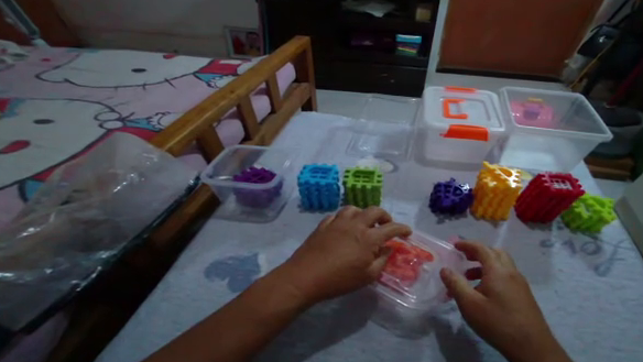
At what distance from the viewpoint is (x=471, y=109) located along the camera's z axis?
22.75 inches

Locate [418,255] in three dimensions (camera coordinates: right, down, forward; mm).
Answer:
(108, 109, 372)

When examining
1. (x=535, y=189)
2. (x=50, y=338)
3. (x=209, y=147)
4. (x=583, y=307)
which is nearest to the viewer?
(x=583, y=307)

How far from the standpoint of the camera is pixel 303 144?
0.666 m

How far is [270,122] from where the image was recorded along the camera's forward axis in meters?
0.915

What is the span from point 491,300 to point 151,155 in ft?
1.623

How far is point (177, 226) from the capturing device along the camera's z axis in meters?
0.637

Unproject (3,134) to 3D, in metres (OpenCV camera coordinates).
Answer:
(-0.693, -0.144, 0.909)

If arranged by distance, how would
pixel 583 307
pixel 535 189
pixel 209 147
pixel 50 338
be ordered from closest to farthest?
pixel 583 307 → pixel 535 189 → pixel 50 338 → pixel 209 147

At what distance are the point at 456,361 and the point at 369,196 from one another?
0.269m

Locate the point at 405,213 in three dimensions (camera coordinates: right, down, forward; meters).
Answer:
(0.125, 0.063, 0.501)

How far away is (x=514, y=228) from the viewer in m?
0.468

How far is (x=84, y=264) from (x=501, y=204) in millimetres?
513

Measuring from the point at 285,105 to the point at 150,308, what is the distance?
2.426 ft

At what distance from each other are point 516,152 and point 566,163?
104 mm

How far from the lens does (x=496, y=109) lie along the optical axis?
0.558 m

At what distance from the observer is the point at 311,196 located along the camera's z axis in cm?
50.4

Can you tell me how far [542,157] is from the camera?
561mm

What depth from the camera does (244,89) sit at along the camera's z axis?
0.734 metres

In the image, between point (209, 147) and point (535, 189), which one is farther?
point (209, 147)

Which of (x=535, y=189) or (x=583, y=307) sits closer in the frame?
(x=583, y=307)

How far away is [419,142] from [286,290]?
1.501 feet

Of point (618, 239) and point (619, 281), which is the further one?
point (618, 239)
